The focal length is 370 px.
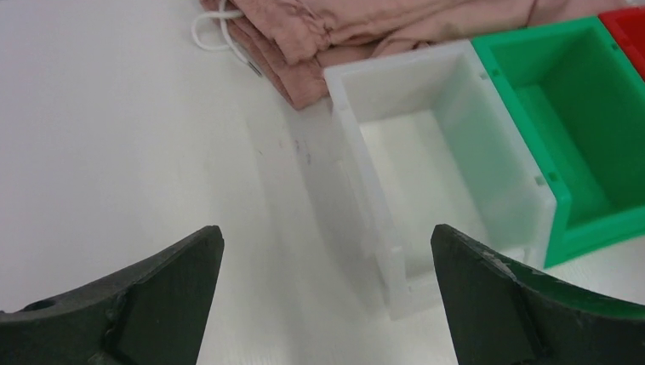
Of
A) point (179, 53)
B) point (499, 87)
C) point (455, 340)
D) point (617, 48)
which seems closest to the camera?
point (455, 340)

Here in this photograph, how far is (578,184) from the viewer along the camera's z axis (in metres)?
0.327

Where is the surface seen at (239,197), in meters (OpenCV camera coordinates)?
(-0.069, 0.013, 0.309)

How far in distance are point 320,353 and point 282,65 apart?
247 millimetres

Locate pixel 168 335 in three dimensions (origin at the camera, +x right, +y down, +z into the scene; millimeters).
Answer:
(-42, 42, 100)

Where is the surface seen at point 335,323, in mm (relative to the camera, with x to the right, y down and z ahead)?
(10, 106, 275)

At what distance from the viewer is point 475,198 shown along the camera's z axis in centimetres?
31.6

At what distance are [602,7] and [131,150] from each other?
17.28 inches

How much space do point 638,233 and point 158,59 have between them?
1.457ft

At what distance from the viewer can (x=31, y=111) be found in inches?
13.08

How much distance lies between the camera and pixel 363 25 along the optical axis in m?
0.306

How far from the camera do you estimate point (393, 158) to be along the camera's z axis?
0.329 metres

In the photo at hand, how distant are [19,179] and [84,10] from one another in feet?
0.617

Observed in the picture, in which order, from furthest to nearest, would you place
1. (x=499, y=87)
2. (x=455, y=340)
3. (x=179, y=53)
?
(x=179, y=53), (x=499, y=87), (x=455, y=340)

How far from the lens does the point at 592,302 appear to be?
0.231 ft

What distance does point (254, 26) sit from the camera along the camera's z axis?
13.55 inches

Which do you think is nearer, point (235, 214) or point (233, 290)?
point (233, 290)

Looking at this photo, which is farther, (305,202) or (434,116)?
(434,116)

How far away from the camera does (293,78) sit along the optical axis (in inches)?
13.21

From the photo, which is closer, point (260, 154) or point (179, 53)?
point (260, 154)

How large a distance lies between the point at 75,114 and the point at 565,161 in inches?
17.73

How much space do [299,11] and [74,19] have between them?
0.794ft

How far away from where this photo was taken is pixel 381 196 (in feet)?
0.766
